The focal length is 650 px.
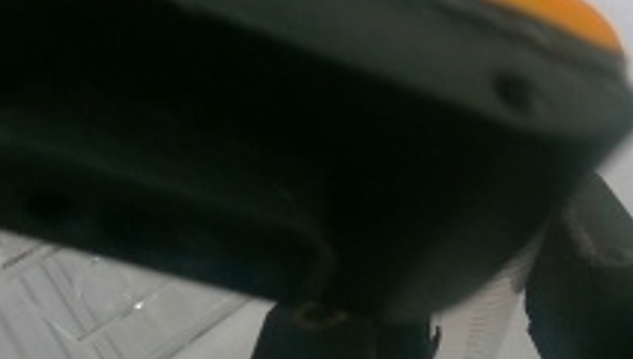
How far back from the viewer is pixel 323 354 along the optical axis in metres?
0.078

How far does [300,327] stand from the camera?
3.30 inches

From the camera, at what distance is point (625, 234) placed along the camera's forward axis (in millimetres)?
88

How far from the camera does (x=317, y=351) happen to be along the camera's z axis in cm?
7.8

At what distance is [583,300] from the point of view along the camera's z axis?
3.28 inches

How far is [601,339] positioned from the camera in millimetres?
83

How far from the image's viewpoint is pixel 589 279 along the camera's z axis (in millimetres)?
82

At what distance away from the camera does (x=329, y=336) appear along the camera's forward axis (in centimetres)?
8.2
